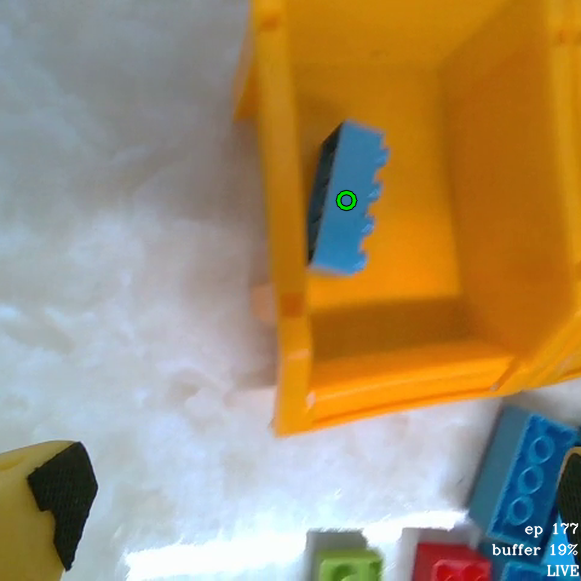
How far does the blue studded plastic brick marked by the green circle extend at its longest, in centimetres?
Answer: close to 6.5 centimetres
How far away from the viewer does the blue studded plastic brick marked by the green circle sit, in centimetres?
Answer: That's 20.0 centimetres.
